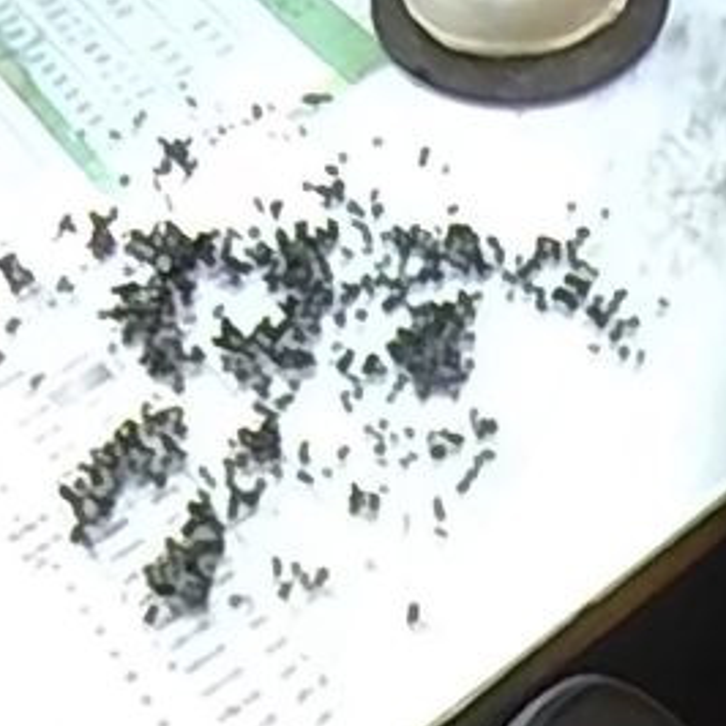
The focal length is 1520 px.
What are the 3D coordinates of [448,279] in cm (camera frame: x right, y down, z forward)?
(2.1, -2.1, 37.4)

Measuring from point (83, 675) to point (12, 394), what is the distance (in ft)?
0.250

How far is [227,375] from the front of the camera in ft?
1.203

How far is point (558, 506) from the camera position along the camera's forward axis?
33.8 cm

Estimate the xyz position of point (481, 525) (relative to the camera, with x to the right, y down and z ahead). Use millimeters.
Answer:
(26, 36, 336)

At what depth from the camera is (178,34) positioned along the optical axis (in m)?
0.444

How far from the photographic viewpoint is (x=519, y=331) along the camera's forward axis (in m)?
0.362

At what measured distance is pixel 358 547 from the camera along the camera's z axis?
1.104 ft

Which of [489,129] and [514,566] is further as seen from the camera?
[489,129]

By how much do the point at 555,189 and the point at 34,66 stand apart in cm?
15.9

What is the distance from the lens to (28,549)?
0.351 meters

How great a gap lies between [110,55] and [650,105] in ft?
0.511

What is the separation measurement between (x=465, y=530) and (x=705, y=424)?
6.1 cm

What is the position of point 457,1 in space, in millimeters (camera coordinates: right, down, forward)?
(25, -96, 402)

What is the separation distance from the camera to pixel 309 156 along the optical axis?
40.3cm

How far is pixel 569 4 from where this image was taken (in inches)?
15.81

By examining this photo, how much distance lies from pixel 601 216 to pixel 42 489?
148 millimetres

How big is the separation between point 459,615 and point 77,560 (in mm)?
86

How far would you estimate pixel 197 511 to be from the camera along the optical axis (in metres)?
0.346
